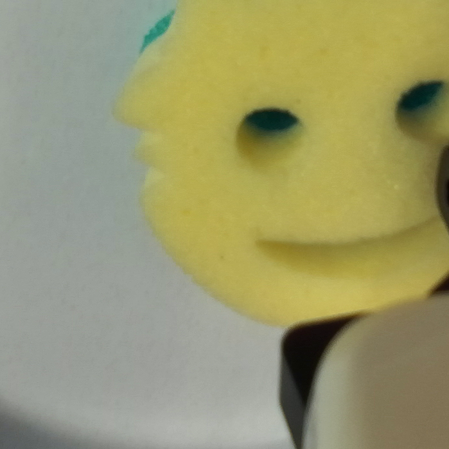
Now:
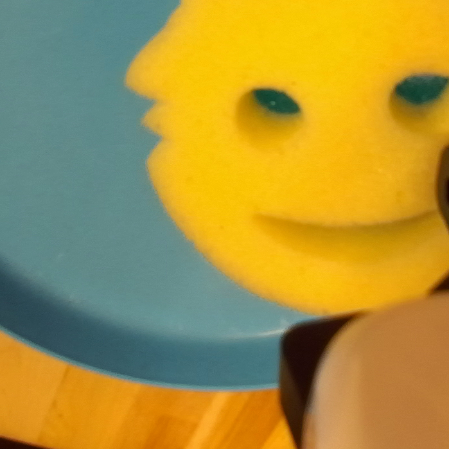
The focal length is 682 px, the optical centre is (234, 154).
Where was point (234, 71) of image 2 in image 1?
moved
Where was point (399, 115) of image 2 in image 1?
moved
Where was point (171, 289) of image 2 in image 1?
out of view
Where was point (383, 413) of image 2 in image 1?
on the gripper
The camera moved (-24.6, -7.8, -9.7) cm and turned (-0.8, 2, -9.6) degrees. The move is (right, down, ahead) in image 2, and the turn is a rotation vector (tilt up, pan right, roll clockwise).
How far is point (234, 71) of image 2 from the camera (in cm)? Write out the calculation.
Match in image 1: it moved, so can't triangulate
Estimated depth ≈ 15.4 cm
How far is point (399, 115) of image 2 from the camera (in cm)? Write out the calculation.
Match in image 1: it moved, so can't triangulate
Estimated depth ≈ 15.8 cm
